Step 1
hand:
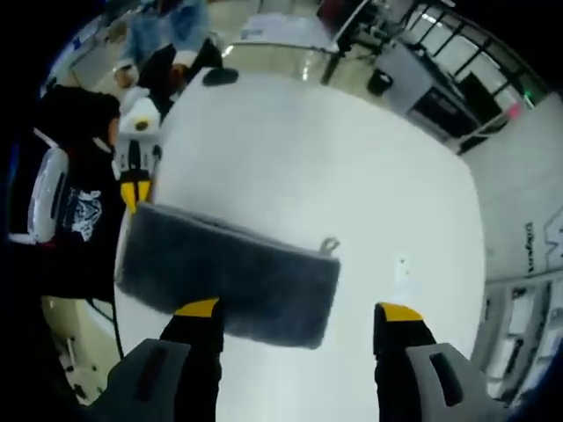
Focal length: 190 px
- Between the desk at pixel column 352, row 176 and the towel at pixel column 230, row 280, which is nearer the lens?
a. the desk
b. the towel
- b.
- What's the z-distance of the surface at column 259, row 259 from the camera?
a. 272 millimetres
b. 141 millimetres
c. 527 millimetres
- a.
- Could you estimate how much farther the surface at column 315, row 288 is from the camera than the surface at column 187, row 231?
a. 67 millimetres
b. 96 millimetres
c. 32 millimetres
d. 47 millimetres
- d.
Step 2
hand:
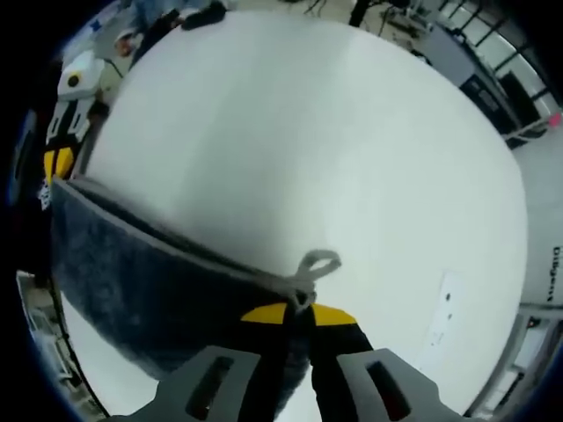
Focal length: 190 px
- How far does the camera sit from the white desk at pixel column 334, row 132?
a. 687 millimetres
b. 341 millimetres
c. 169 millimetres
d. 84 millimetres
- c.
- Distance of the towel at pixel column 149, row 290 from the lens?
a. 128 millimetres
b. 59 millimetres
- a.
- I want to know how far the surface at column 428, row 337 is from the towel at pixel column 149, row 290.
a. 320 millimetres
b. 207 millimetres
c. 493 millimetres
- a.
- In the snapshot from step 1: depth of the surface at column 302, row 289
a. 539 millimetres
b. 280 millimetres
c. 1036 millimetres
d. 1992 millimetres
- b.
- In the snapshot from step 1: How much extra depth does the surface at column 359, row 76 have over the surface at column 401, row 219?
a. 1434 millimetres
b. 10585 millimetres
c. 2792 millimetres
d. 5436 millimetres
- a.
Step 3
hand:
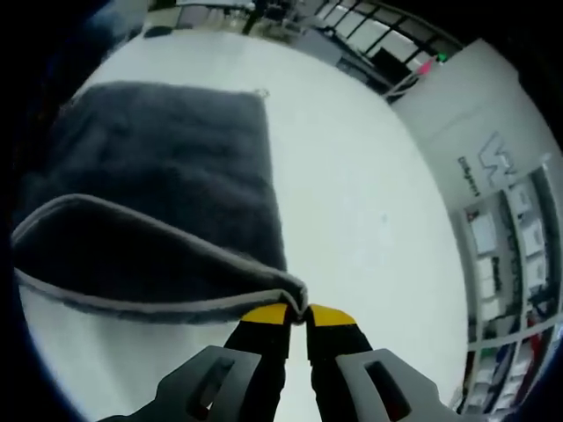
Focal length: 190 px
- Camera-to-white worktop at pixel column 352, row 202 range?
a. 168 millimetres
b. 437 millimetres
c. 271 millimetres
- c.
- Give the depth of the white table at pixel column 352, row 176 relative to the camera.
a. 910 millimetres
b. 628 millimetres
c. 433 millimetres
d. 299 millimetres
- d.
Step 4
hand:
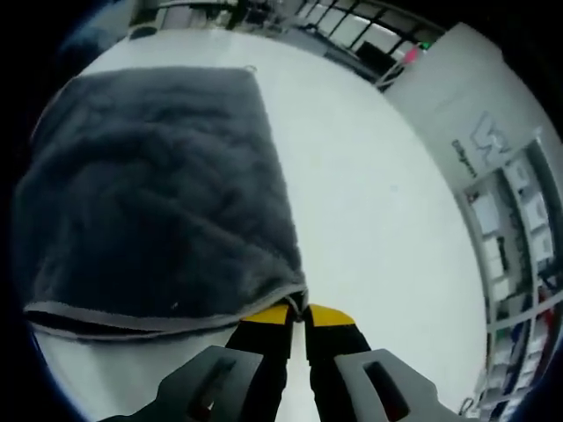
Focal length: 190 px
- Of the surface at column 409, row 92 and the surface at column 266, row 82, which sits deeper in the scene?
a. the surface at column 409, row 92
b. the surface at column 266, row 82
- a.
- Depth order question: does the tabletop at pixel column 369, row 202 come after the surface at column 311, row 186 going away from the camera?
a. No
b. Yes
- b.
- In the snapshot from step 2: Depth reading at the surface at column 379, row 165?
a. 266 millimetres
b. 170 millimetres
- b.
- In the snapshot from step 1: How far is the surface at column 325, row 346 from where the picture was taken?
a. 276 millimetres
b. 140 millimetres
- a.
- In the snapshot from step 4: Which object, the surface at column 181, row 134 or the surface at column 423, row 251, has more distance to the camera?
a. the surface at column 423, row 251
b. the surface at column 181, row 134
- a.
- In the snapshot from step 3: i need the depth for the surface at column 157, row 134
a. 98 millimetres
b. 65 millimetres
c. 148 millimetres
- c.
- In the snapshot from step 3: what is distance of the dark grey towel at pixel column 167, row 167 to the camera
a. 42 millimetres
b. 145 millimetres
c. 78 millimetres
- b.
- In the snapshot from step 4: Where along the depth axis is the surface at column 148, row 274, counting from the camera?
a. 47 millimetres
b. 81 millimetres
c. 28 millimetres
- b.
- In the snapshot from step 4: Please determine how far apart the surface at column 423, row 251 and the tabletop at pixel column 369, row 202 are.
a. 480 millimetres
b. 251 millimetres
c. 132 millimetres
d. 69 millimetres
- c.
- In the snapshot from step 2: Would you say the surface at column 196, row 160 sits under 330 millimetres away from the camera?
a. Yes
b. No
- a.
